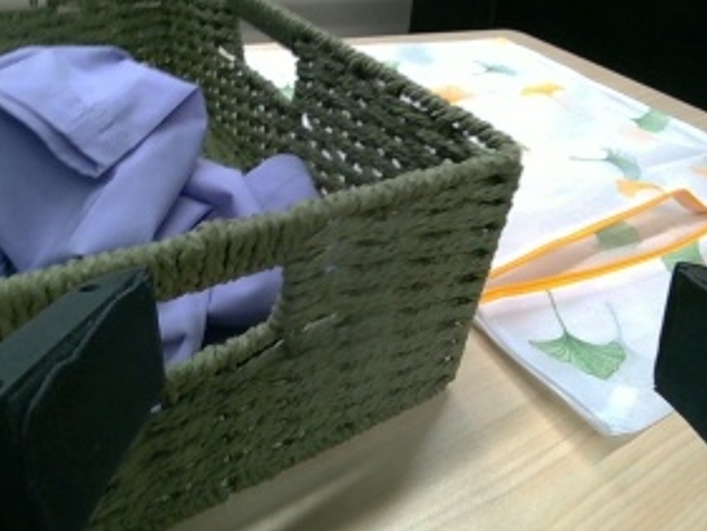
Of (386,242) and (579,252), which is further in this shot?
(579,252)

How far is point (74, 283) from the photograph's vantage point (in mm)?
98

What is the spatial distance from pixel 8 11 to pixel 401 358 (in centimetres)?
37.7

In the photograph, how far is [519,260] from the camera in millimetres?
328

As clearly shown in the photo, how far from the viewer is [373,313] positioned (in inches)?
7.25

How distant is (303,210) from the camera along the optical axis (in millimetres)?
136

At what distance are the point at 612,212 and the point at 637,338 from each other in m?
0.128

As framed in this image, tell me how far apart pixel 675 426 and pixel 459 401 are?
10.2cm

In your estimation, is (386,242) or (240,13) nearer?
(386,242)

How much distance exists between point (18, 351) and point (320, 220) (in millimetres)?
84

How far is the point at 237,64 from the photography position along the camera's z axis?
344mm

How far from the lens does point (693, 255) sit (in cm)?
35.8

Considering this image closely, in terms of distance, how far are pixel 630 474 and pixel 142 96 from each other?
26.3cm

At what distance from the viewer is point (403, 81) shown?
0.215m

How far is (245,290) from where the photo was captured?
23.1cm

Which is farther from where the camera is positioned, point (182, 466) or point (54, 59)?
point (54, 59)

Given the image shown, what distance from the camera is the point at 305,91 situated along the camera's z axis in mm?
277

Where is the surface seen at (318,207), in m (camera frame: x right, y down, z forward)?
(-0.009, -0.015, 0.139)

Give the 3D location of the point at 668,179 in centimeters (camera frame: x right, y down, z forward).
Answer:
(25.8, -7.0, 44.3)

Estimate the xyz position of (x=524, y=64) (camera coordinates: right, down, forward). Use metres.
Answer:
(0.203, -0.239, 0.640)

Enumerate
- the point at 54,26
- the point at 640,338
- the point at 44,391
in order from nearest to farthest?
the point at 44,391 < the point at 640,338 < the point at 54,26

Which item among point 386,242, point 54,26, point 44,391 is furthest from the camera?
point 54,26

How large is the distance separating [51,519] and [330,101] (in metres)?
0.226
